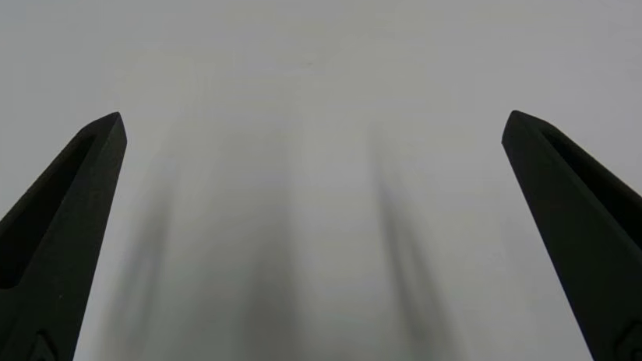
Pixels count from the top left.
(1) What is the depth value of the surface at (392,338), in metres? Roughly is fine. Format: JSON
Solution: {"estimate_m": 0.19}
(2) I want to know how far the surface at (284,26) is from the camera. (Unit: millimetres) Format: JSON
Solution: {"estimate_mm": 353}
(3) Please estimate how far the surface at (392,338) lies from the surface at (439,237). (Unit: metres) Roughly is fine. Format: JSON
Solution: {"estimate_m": 0.05}
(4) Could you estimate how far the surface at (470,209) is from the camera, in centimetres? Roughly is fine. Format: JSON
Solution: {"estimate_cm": 23}
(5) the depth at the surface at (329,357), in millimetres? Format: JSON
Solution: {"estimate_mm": 187}
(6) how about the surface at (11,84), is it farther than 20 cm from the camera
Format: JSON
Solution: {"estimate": true}
